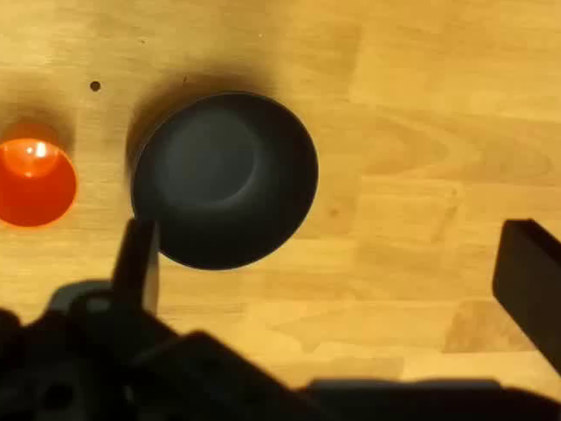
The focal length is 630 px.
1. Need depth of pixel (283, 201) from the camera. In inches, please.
24.4
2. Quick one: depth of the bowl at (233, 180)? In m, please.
0.616
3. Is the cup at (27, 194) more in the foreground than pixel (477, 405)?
no
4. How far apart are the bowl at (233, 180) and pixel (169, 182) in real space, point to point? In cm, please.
6.3
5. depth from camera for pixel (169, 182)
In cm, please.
59.4
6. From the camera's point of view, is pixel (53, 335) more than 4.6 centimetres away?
yes
